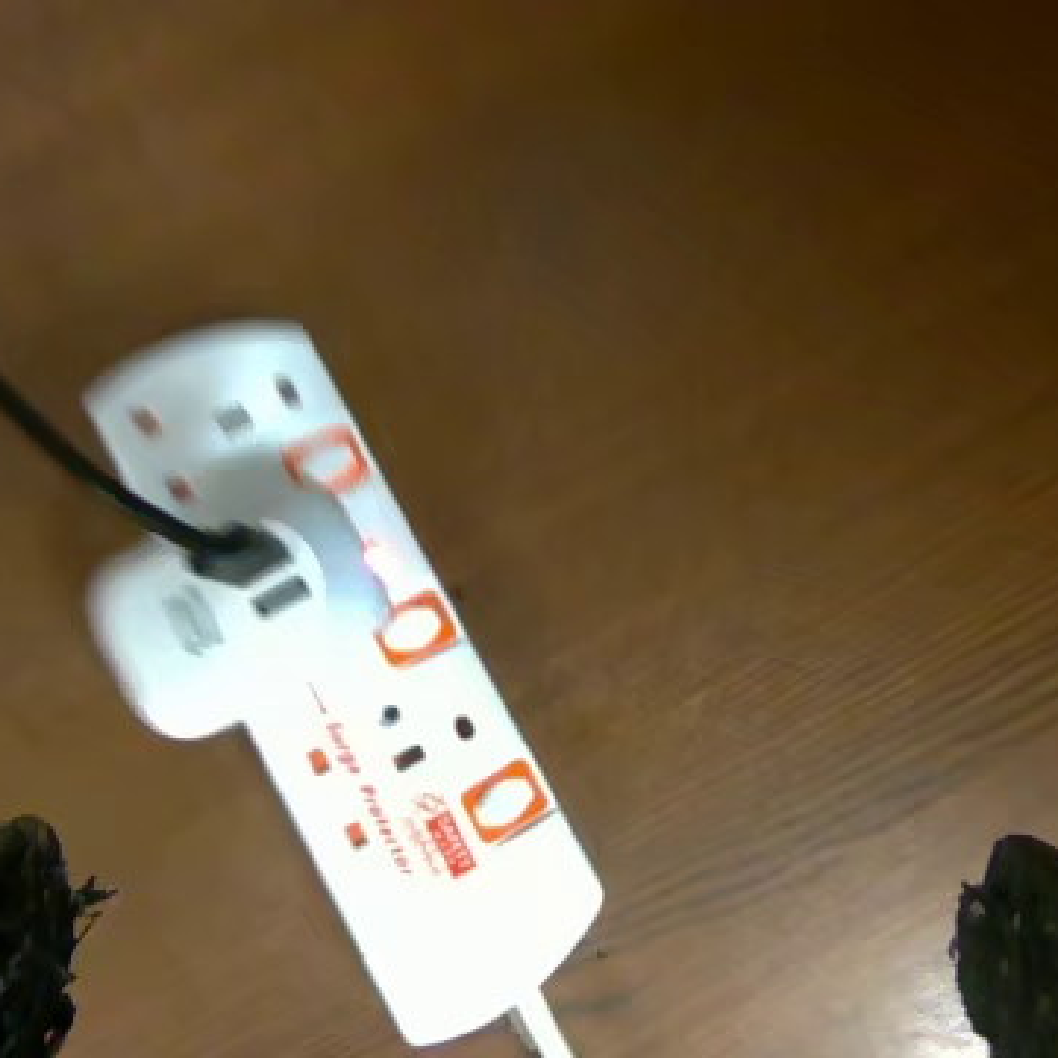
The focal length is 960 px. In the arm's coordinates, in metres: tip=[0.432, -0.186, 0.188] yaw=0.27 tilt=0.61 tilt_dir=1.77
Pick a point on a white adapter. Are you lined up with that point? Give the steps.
White adapter: pixel (312, 648)
Going straight down, the gripper lands at: (499, 762)
Error right in the image ~ -0.048 m
Error up in the image ~ 0.029 m
Image right, in the arm's axes = (cos(yaw), sin(yaw)) = (cos(0.27), sin(0.27)) = (0.964, 0.267)
Image up, in the arm's axes = (-sin(yaw), cos(yaw)) = (-0.267, 0.964)
Move = error right * image right + error up * image up = -0.048 * (0.964, 0.267) + 0.029 * (-0.267, 0.964) = (-0.054, 0.015) m
New position = tip + move = (0.432, -0.186) + (-0.054, 0.015) = (0.378, -0.171) m
Length of the move = sqrt((-0.054)**2 + 0.015**2) = 0.056 m
Lined up (within 0.02 m)? 0.056 >= 0.02, so no
